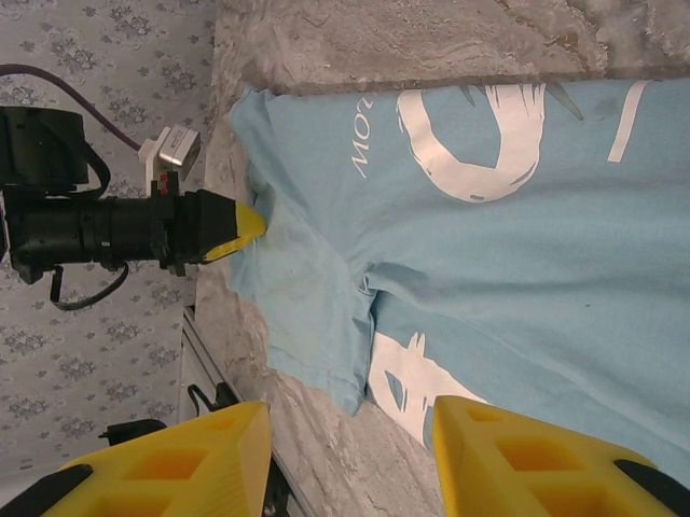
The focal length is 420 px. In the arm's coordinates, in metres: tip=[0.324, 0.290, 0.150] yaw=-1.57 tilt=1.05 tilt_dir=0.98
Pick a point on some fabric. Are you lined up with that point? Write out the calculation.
Fabric: at (492, 234)
Spot straight below the gripper: (620, 352)
Gap right in the image ≈ -0.053 m
Gap up in the image ≈ 0.054 m
Image right, in the arm's axes = (cos(yaw), sin(yaw)) = (cos(-1.57), sin(-1.57)) = (0.001, -1.000)
Image up, in the arm's axes = (-sin(yaw), cos(yaw)) = (1.000, 0.001)
Move = gap right × image right + gap up × image up = -0.053 × (0.001, -1.000) + 0.054 × (1.000, 0.001) = (0.054, 0.053) m
New position = tip + move = (0.324, 0.290) + (0.054, 0.053) = (0.378, 0.343) m
Length of the move = √(0.054² + 0.053²) = 0.076 m
Lined up (within 0.02 m)? 0.076 ≥ 0.02, so no
